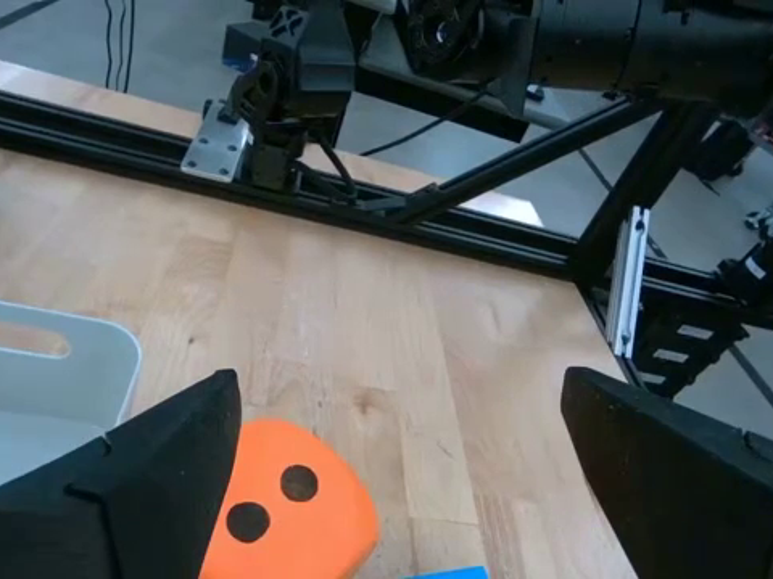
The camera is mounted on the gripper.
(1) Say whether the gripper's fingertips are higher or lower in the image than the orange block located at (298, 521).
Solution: Higher.
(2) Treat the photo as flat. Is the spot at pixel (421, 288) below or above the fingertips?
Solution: Above.
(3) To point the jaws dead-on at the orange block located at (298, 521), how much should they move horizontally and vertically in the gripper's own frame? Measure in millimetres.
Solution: 32 millimetres left, 105 millimetres down.
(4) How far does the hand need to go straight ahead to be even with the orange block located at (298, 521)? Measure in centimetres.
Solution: Approx. 7.2 centimetres.
